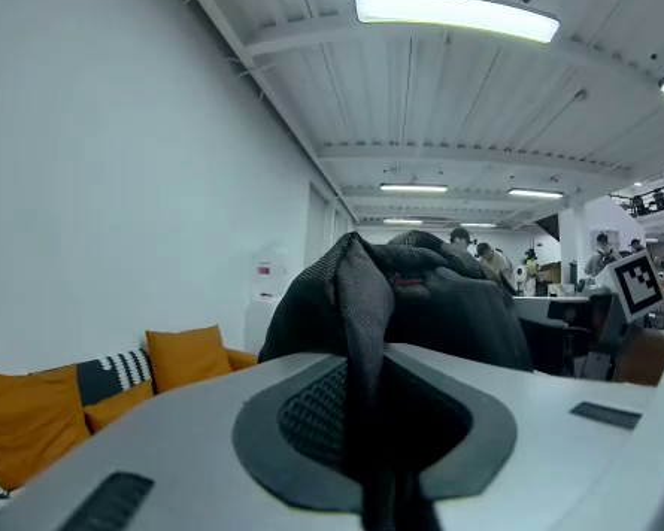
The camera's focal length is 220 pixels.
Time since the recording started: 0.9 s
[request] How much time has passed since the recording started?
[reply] 0.9 seconds
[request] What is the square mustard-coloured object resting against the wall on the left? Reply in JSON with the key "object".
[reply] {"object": "cushion"}
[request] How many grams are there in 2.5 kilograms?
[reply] There are 2500 grams in 2.5 kilograms.
[request] distance the black shoulder strap located at <360, 342> and the surface at <306, 51>
Answer in centimetres.
[reply] 205
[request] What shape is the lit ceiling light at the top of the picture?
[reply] It is a long rectangle with rounded corners.
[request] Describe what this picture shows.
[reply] A dark fabric item, possibly a bag, sits on a white surface in a bright indoor space, with mustard cushions on the left and people in the background.
